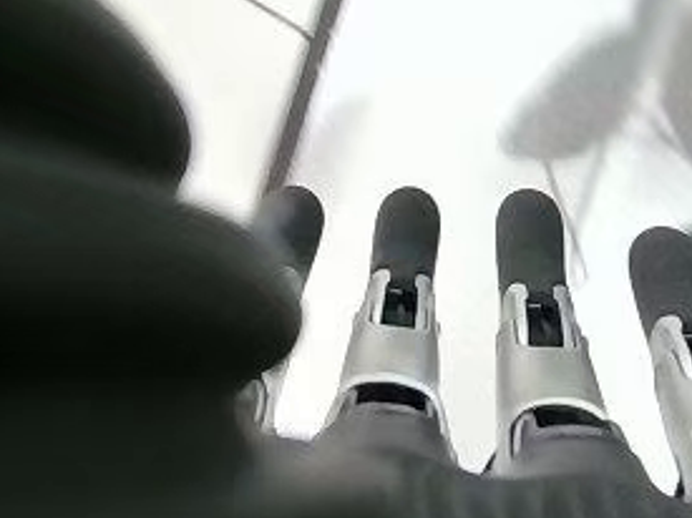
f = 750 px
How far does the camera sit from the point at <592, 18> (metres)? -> About 0.527 m from the camera.
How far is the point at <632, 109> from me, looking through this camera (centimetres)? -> It's 52.1 cm away.
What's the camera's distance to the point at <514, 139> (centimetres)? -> It's about 54.7 cm away.
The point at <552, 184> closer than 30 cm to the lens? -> Nope
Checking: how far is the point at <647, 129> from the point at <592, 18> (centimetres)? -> About 9.1 cm, straight-line.
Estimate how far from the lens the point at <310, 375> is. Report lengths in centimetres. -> The point at <310, 375> sits about 59.7 cm away.
